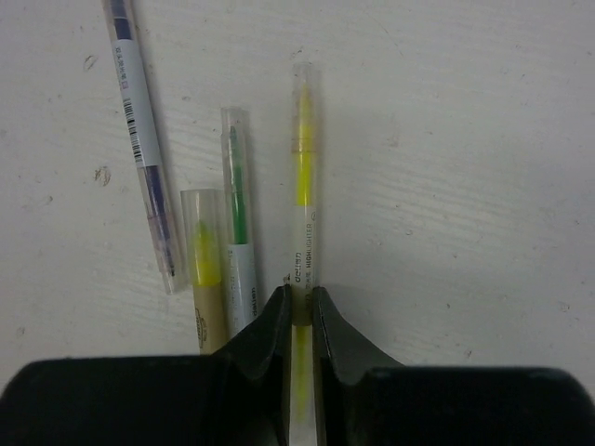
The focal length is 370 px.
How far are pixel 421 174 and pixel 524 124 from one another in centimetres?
4.3

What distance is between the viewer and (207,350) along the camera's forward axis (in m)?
0.152

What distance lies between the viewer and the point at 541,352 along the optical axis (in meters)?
0.148

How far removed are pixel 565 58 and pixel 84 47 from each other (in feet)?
0.623

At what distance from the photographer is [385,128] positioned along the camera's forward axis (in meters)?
0.143

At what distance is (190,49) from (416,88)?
92 millimetres

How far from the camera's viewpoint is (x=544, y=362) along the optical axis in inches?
5.86

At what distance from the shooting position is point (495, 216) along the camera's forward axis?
0.473ft

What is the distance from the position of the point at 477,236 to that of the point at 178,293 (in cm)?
12.6

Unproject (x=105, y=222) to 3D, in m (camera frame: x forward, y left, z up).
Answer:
(0.156, 0.086, 0.003)

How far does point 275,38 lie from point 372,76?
4.1 centimetres

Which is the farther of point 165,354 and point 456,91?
point 165,354

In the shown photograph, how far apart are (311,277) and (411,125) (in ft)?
0.235

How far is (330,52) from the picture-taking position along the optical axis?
14.2 cm

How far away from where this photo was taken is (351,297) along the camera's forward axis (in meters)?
0.152

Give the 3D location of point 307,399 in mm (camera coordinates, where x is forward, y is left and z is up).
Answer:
(155, -1, -72)

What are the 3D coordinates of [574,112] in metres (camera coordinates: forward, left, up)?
(0.138, -0.103, 0.044)

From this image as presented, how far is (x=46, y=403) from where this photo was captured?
0.031m

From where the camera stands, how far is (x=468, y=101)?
0.140m
